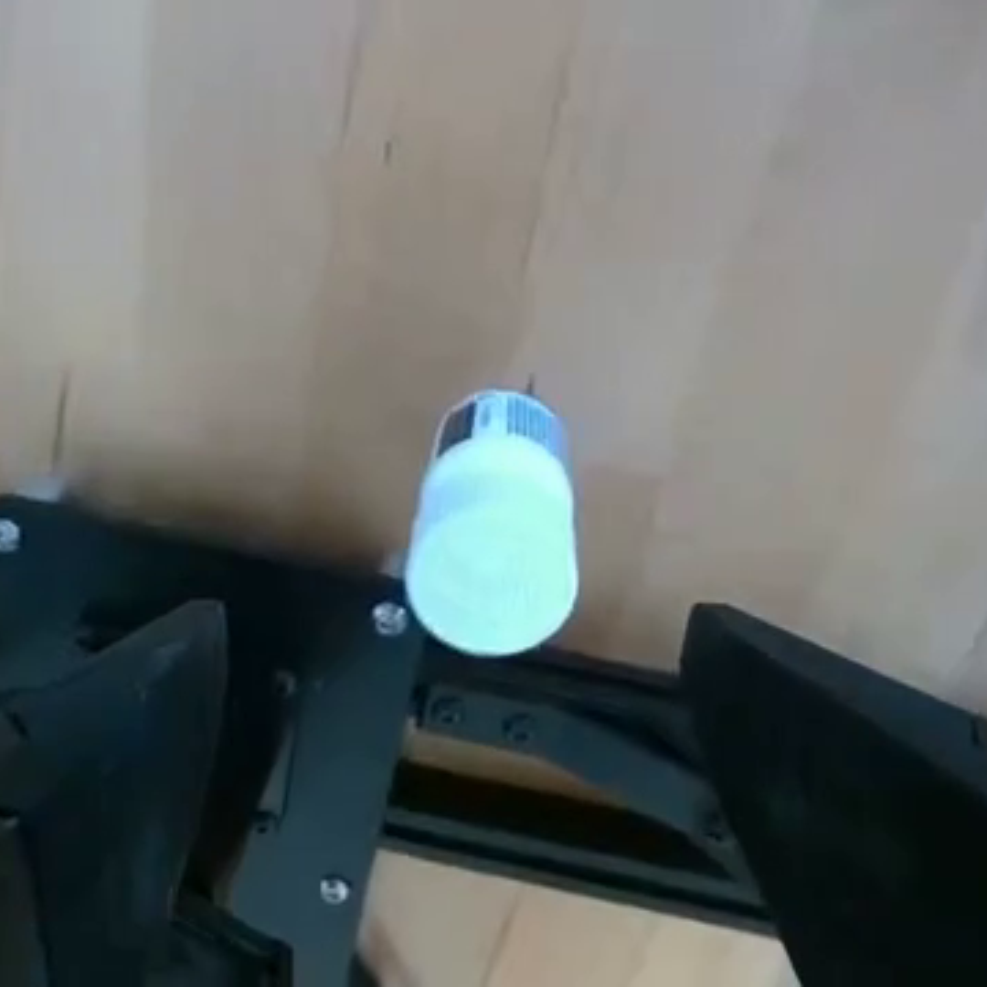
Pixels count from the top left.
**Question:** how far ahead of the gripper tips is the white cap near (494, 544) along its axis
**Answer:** 6.5 centimetres

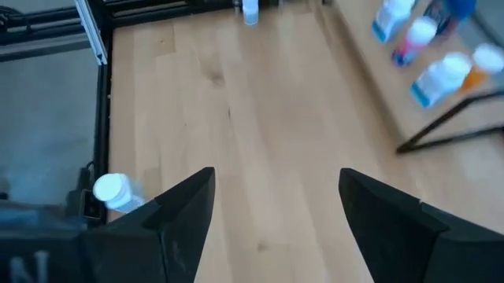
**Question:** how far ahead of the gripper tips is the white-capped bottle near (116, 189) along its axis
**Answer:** 21.3 centimetres

